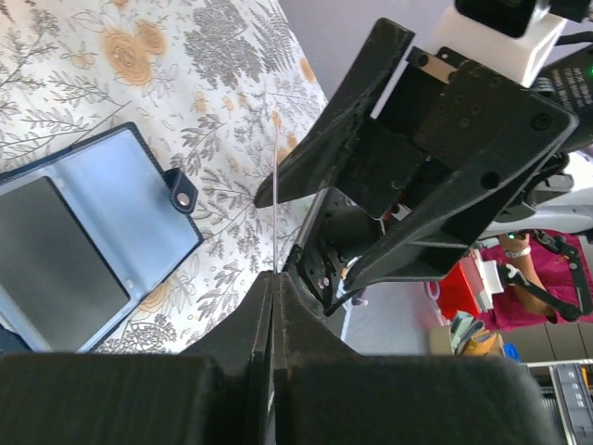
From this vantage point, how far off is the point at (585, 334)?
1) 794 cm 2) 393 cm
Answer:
2
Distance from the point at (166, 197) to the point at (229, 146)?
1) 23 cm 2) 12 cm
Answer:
2
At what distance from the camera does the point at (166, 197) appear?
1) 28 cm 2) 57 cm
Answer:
1
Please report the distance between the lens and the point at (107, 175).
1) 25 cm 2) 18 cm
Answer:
1
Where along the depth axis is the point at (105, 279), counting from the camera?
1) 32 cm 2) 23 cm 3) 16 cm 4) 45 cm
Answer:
2
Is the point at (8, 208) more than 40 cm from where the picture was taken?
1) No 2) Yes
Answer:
1
